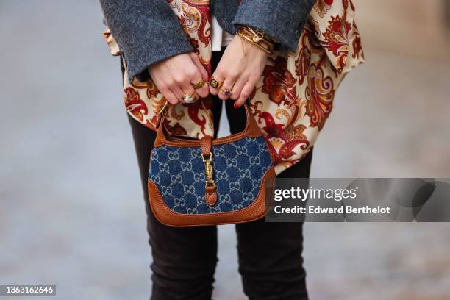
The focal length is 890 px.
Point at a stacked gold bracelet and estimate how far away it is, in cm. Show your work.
Pixel: (257, 39)
Edge pixels: (238, 27), (273, 48)
Size in the image = √((273 − 238)² + (48 − 27)²) = 41 px
Physical size ≈ 6.2 cm
Depth = focal length × physical size / size in the image = 890 × 6.2 / 41 = 134.6 cm
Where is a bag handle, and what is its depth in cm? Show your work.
Pixel: (168, 137)
Edge pixels: (156, 130), (257, 126)
Size in the image = √((257 − 156)² + (130 − 126)²) = 101 px
Physical size ≈ 15.8 cm
Depth = focal length × physical size / size in the image = 890 × 15.8 / 101 = 139.2 cm
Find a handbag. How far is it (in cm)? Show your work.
Pixel: (209, 176)
Edge pixels: (148, 187), (273, 166)
Size in the image = √((273 − 148)² + (187 − 166)²) = 127 px
Physical size ≈ 19.9 cm
Depth = focal length × physical size / size in the image = 890 × 19.9 / 127 = 139.5 cm
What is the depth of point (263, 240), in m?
1.515
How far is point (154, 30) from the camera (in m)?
1.337
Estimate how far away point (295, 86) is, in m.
1.432
